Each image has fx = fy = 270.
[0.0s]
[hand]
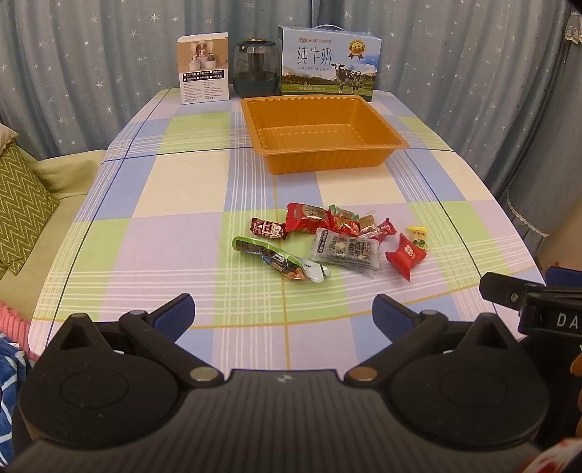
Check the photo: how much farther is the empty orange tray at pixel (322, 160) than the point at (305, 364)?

About 18.6 cm.

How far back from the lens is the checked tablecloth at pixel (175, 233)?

About 35.2 cm.

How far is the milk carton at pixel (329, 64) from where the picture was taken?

About 62.3 cm.

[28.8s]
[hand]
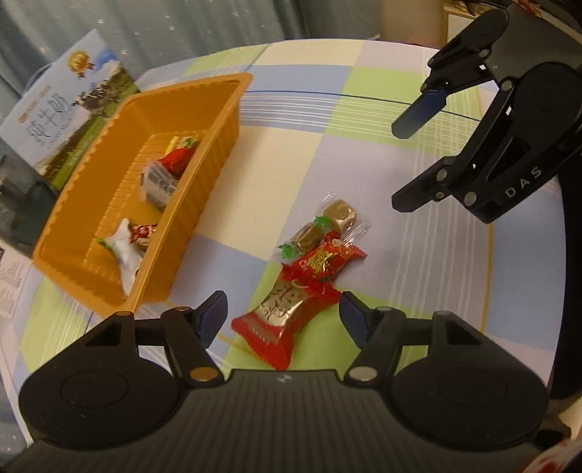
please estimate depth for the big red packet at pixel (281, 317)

About 15.9 cm.

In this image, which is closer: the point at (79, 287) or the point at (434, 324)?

The point at (434, 324).

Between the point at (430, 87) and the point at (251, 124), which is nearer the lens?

The point at (430, 87).

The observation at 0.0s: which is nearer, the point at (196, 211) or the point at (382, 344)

The point at (382, 344).

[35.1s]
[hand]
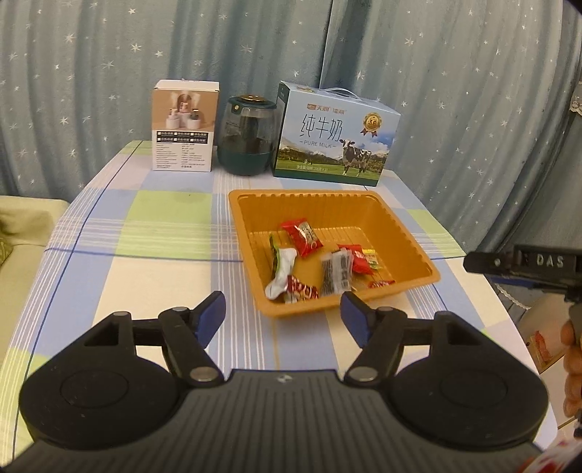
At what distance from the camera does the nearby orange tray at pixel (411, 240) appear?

About 39.5 cm.

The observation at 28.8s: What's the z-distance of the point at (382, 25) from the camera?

About 105.1 cm.

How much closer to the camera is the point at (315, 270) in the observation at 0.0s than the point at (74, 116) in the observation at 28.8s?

6.4 cm.

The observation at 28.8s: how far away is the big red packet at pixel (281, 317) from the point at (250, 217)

About 10.9 cm.

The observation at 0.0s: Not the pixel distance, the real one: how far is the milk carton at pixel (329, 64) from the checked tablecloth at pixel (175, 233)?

About 59.1 cm.

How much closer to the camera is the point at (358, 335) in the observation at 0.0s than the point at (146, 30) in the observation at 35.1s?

22.7 cm.

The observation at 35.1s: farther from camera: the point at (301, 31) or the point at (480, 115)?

The point at (480, 115).

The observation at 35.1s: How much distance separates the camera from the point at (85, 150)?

About 67.4 cm.

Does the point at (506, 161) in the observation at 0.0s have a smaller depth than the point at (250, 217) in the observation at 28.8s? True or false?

False.

